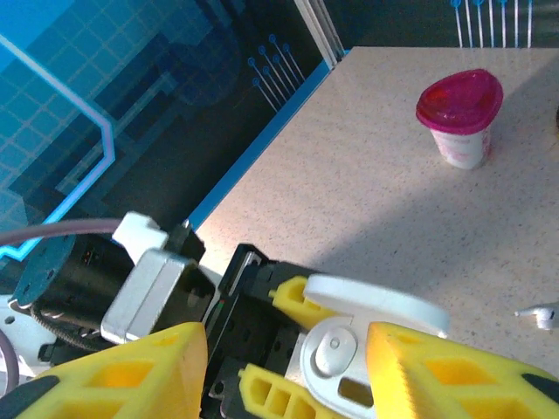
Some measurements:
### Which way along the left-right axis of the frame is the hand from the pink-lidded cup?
left

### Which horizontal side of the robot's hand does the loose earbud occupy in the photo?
right

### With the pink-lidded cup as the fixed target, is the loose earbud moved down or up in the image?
up

